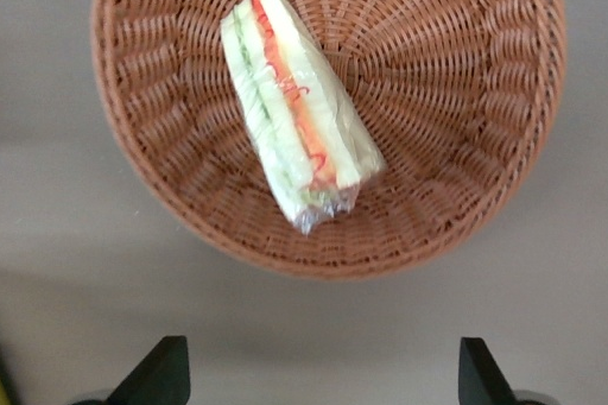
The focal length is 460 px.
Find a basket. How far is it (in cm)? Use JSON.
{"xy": [477, 83], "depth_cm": 32.9}
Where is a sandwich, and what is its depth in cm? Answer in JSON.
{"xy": [297, 124], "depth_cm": 24.9}
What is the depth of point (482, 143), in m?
0.33
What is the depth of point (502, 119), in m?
0.32
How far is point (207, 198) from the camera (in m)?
0.34
